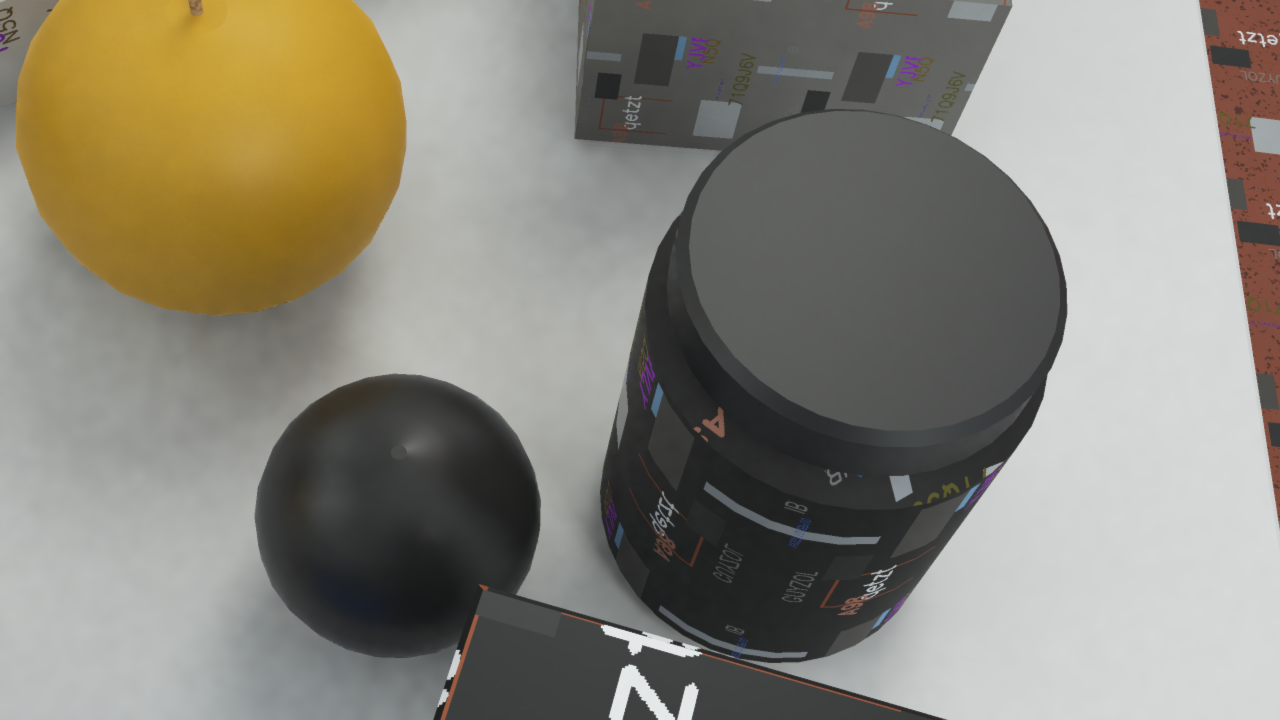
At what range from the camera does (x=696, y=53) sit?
0.385 meters

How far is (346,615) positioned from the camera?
0.306 metres

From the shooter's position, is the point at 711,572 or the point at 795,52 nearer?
the point at 711,572

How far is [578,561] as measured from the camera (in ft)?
1.176

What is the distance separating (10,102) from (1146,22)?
0.304 meters

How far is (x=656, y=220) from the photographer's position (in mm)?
406

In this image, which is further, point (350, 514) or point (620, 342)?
point (620, 342)

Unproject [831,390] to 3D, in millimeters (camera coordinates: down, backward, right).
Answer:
(5, -265, 31)

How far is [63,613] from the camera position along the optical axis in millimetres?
339

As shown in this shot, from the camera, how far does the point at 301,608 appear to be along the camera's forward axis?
12.28 inches

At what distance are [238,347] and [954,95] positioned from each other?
0.181 metres

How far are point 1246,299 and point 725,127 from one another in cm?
94.0

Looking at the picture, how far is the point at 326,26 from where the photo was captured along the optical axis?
1.098 feet

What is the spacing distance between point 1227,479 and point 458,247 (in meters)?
0.193

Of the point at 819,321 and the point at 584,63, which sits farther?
the point at 584,63

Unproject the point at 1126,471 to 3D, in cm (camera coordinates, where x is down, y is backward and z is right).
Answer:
(2.6, -38.7, 11.5)

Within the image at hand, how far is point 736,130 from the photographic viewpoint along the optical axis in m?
0.410
